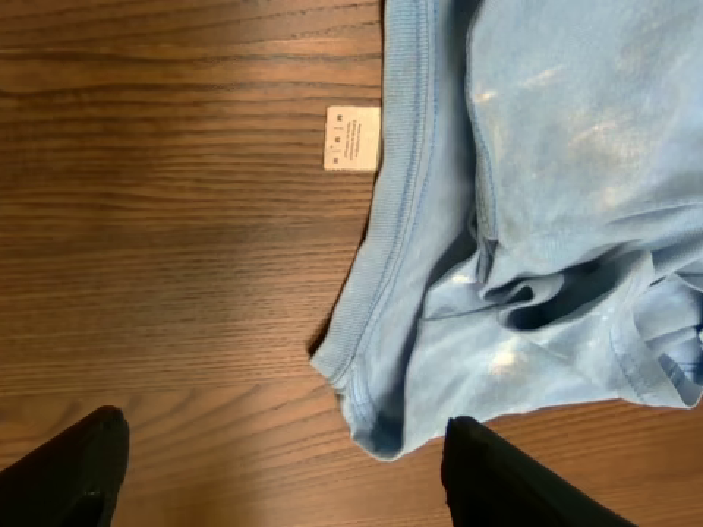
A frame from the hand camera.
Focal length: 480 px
<question>Sideways adjustment for the blue cloth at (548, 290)? [mm] Roughly is fine.</question>
<answer>Right: 126 mm.</answer>
<question>How far is the blue cloth in front of your fingers, counting only the gripper's forward direction? [mm] Roughly is fine.</question>
<answer>130 mm.</answer>
